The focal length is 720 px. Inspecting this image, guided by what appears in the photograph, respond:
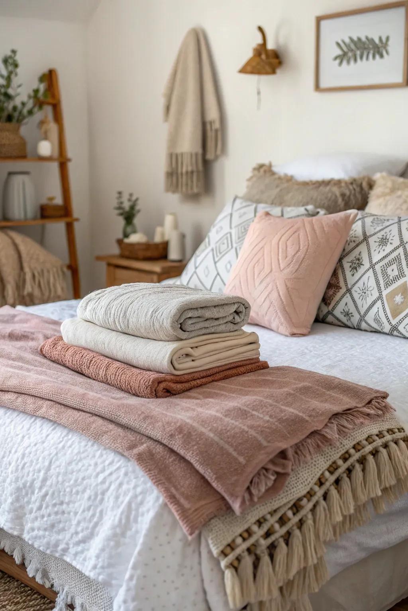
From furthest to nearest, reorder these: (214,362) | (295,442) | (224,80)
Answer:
1. (224,80)
2. (214,362)
3. (295,442)

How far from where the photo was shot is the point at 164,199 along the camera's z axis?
3.74 metres

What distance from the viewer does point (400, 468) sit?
54.1 inches

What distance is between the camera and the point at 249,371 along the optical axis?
1558 millimetres

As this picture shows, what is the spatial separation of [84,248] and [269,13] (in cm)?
174

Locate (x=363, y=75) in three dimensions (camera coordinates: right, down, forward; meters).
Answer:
(0.61, -0.88, 2.77)

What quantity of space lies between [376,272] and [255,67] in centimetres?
129

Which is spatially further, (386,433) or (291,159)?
(291,159)

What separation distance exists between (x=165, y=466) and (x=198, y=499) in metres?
0.09

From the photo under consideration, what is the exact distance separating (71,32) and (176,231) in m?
1.37

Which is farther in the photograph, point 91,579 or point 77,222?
point 77,222

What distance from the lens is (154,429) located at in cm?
124

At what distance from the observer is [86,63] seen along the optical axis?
3.97m

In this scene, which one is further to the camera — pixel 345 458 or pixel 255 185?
pixel 255 185

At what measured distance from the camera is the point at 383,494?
1.37 metres

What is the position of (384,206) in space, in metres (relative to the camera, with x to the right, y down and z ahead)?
(0.57, -0.31, 2.30)

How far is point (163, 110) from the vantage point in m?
3.42

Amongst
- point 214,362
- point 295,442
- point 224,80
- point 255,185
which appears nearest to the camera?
point 295,442

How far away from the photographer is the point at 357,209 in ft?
7.85

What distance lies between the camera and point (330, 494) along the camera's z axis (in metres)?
1.26

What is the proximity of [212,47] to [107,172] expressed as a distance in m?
0.99

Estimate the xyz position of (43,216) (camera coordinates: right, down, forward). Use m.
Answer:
(-0.84, -0.46, 3.77)

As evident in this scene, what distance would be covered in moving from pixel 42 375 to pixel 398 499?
775mm
